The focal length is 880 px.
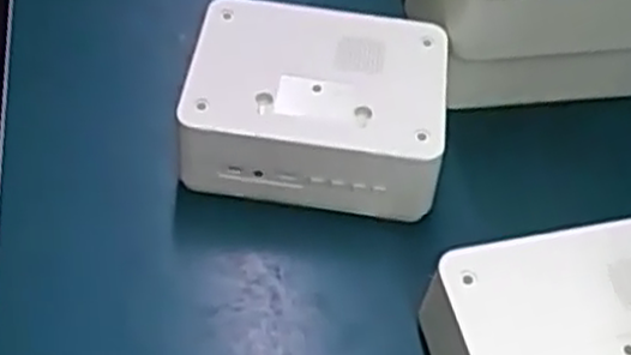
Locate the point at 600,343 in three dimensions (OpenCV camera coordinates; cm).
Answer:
(12.4, 7.2, 39.1)

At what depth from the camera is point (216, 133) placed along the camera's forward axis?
447 millimetres

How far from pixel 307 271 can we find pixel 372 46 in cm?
13.0

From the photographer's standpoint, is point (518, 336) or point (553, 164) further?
point (553, 164)

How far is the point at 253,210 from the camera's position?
0.491 metres

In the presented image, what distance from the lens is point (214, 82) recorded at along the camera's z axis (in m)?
0.462

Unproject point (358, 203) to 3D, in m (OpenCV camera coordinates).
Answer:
(0.023, 0.014, 0.480)

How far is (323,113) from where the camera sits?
18.00 inches

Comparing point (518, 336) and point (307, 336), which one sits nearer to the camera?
point (518, 336)

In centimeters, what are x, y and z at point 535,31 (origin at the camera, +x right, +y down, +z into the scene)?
(12.3, -8.2, 48.9)

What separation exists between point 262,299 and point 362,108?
11.1cm

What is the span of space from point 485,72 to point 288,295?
0.576 ft

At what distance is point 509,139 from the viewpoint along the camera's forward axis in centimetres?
55.3

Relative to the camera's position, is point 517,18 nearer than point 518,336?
No

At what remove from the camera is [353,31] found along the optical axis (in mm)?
495

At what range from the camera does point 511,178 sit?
1.839 ft

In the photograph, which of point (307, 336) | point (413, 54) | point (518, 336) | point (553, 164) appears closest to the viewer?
point (518, 336)

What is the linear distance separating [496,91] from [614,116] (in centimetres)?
8.5

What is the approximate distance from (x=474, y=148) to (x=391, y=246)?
10.1 centimetres

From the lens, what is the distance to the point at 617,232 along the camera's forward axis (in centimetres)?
42.5

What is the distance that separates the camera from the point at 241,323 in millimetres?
445

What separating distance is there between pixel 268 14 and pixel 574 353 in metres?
0.248

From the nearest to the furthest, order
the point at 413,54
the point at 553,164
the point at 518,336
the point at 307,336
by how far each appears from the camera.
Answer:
the point at 518,336
the point at 307,336
the point at 413,54
the point at 553,164
